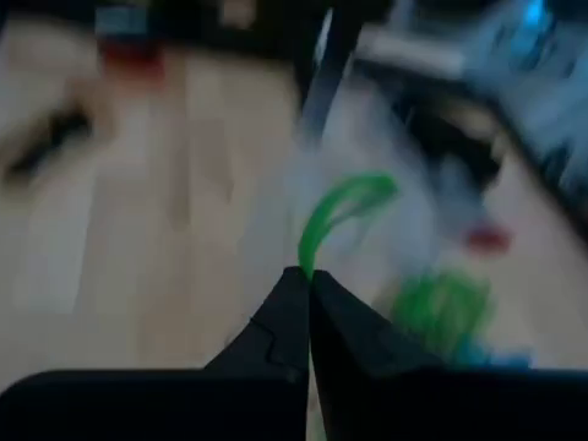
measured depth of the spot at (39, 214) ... 31.0 centimetres
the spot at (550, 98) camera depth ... 297.2 centimetres
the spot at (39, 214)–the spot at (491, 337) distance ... 42.7 centimetres
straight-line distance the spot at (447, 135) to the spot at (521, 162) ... 17.8 centimetres
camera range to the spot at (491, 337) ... 39.8 centimetres
